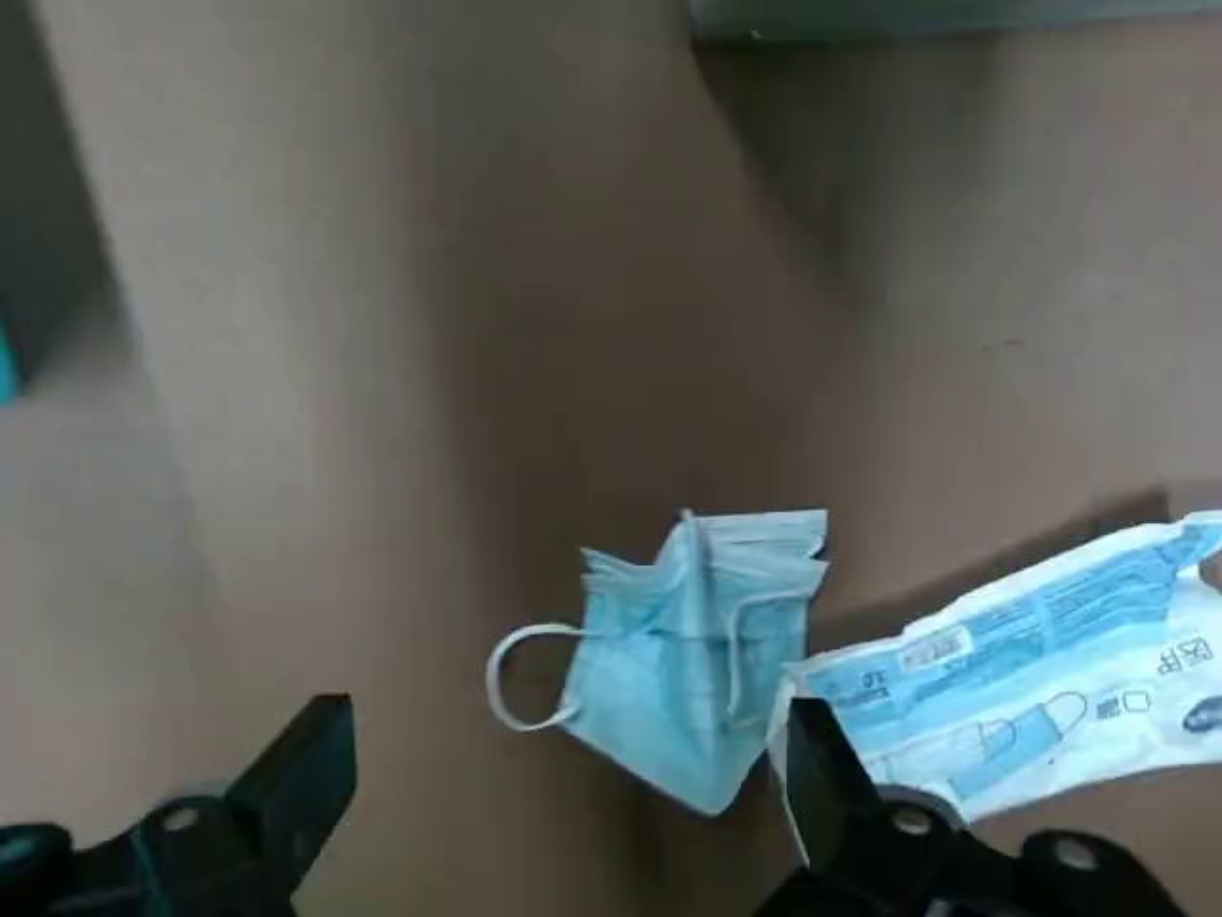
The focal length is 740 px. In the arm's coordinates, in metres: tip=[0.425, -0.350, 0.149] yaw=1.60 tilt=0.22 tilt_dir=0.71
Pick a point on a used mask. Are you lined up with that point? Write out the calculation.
Used mask: pixel (690, 619)
Where the gripper would land: (547, 487)
Error right in the picture ≈ 0.053 m
Error up in the picture ≈ -0.047 m
Picture right, in the arm's axes = (cos(yaw), sin(yaw)) = (cos(1.60), sin(1.60)) = (-0.029, 1.000)
Picture up, in the arm's axes = (-sin(yaw), cos(yaw)) = (-1.000, -0.029)
Move = error right × picture right + error up × picture up = 0.053 × (-0.029, 1.000) + (-0.047) × (-1.000, -0.029) = (0.045, 0.054) m
New position = tip + move = (0.425, -0.350) + (0.045, 0.054) = (0.470, -0.296) m
Distance to move = √(0.045² + 0.054²) = 0.070 m
Lined up (within 0.02 m)? 0.070 ≥ 0.02, so no
